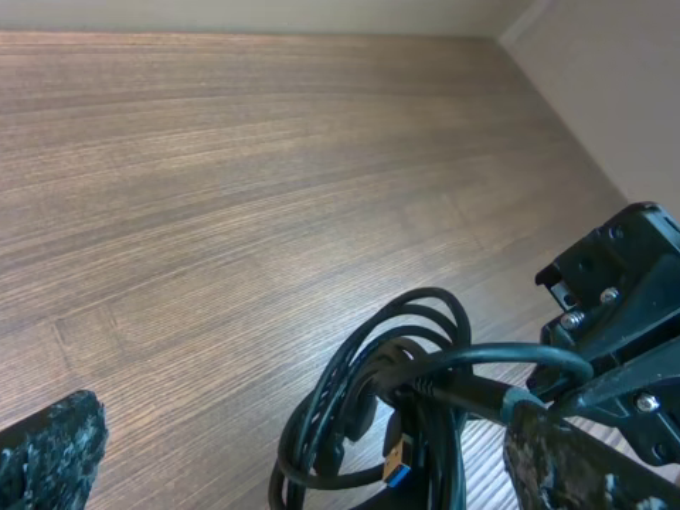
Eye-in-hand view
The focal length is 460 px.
- What's the distance to the surface at column 376, row 169 from the camera position (cm)?
- Looks like 56.4 centimetres.
- Which has the lower depth value, the surface at column 452, row 47 or the surface at column 169, row 489?
- Should be the surface at column 169, row 489.
- Estimate depth: the surface at column 9, row 211. Give it in cm.
- It's about 32.3 centimetres away.
- Is it the case that the surface at column 639, row 361 lies farther from the camera than the surface at column 0, row 319? (Y/N)
- N
- Give me the range from the camera to the surface at column 242, row 166. Give it in cm.
- That's 45.8 centimetres.
- Measure the straight-line distance from the surface at column 452, row 47 to the surface at column 9, row 211. Give it in cm.
- Roughly 76.7 centimetres in a straight line.
